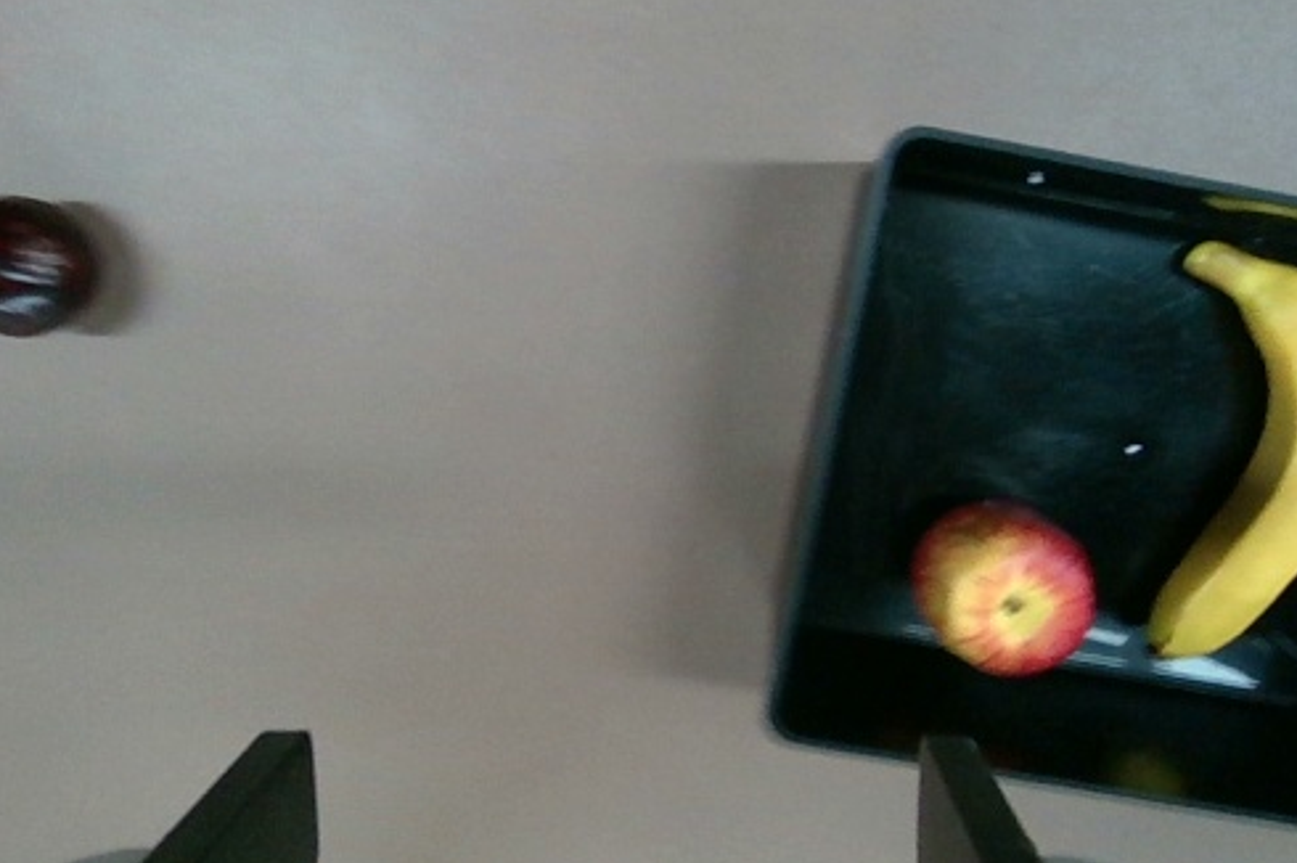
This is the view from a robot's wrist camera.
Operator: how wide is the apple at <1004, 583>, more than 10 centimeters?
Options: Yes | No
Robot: No
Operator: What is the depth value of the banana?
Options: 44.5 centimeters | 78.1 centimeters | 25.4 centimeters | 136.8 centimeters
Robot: 44.5 centimeters
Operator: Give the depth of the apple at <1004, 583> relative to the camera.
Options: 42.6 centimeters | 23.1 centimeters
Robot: 42.6 centimeters
